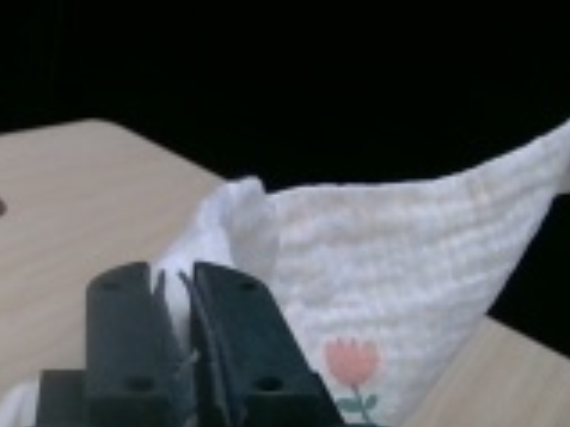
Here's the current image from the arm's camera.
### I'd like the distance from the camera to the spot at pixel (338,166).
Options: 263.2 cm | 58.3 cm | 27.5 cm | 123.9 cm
123.9 cm

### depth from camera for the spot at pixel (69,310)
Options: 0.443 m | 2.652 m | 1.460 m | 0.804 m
0.443 m

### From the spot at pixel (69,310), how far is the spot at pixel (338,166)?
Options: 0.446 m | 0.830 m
0.830 m

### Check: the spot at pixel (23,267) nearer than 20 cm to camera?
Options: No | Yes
No

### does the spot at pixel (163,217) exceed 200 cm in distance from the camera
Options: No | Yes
No

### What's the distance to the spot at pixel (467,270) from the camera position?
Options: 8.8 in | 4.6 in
8.8 in

